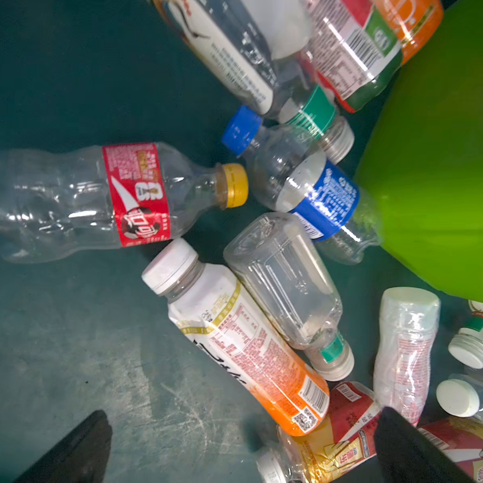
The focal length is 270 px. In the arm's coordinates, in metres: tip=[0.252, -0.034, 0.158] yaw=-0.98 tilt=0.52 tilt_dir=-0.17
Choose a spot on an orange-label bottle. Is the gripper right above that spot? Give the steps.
Orange-label bottle: pixel (413, 17)
Spot straight below the gripper: (182, 325)
Offset right in the picture ≈ 0.189 m
Offset up in the picture ≈ 0.226 m
Picture right, in the arm's axes = (cos(yaw), sin(yaw)) = (cos(-0.98), sin(-0.98)) = (0.557, -0.830)
Picture up, in the arm's axes = (-sin(yaw), cos(yaw)) = (0.830, 0.557)
Move = offset right × picture right + offset up × picture up = 0.189 × (0.557, -0.830) + 0.226 × (0.830, 0.557) = (0.293, -0.031) m
Goal = tip + move = (0.252, -0.034) + (0.293, -0.031) = (0.545, -0.065) m
Distance to move = √(0.293² + (-0.031)²) = 0.295 m
Lined up (within 0.02 m)? 0.295 ≥ 0.02, so no
